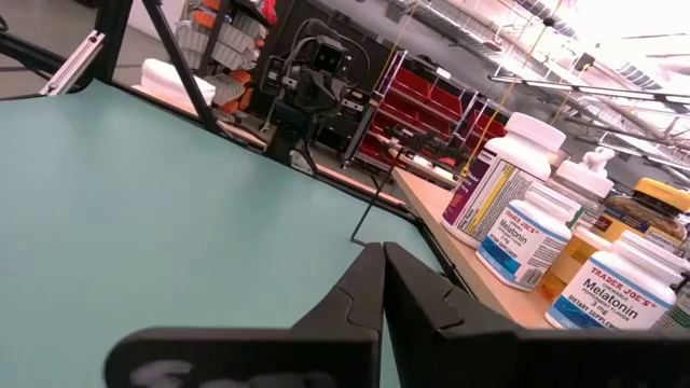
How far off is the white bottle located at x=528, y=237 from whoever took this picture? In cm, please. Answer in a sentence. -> Looking through the camera, the white bottle located at x=528, y=237 is about 27.2 cm away.
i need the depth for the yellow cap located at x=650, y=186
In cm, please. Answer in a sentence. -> The camera sees the yellow cap located at x=650, y=186 at a depth of 33.7 cm.
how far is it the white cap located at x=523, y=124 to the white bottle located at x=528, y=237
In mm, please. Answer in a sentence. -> distance from the white cap located at x=523, y=124 to the white bottle located at x=528, y=237 is roughly 107 mm
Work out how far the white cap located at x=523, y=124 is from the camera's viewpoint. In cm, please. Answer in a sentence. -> The range from the camera to the white cap located at x=523, y=124 is 31.3 cm.
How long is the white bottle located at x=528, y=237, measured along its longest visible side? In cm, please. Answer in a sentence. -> The real-world length of the white bottle located at x=528, y=237 comes to approximately 8.0 cm.
